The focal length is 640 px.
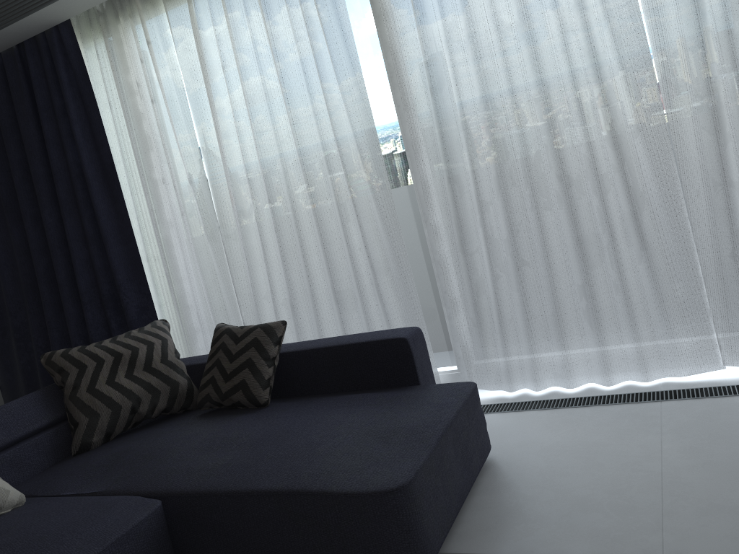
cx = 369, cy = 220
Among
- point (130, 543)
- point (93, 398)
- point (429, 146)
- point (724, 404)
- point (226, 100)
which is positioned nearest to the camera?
point (130, 543)

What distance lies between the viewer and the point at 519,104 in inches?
113

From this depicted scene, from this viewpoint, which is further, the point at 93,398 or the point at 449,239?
the point at 449,239

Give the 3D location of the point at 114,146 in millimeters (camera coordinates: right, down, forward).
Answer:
(-1589, -457, 3970)

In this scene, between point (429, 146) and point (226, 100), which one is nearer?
point (429, 146)

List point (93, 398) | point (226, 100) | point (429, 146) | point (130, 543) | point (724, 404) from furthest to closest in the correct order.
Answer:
point (226, 100), point (429, 146), point (93, 398), point (724, 404), point (130, 543)

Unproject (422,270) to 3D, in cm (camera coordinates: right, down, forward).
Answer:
(28, 27, 334)

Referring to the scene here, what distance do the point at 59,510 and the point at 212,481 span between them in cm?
54

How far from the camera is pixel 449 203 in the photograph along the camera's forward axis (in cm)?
310

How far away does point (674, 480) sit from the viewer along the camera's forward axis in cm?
200

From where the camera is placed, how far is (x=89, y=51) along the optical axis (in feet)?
12.9

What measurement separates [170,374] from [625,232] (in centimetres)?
214

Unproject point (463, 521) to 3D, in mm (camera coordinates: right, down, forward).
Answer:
(303, 970, 2049)

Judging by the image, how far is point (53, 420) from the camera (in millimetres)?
2748

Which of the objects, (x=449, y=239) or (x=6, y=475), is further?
(x=449, y=239)

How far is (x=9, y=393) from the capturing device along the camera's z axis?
457 centimetres

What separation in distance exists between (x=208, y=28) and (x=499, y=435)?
262 centimetres

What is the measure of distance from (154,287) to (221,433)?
5.80 ft

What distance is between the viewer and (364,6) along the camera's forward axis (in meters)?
3.29

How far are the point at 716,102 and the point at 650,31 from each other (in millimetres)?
392

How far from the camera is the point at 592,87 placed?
2.76 meters

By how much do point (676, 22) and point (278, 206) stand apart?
2111 mm

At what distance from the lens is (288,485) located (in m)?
1.91
